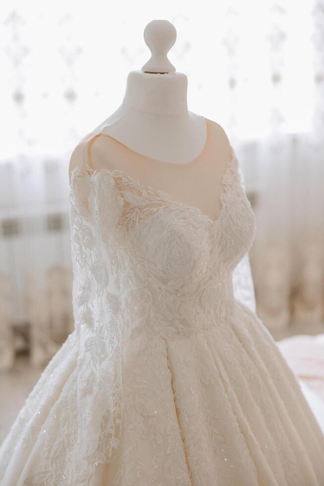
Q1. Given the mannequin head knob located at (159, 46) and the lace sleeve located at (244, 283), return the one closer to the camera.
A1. The mannequin head knob.

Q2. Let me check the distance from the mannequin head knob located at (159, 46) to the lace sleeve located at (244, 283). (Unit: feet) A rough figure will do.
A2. Approx. 2 feet.

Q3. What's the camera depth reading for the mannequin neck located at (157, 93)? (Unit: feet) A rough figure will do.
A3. Approx. 5 feet.

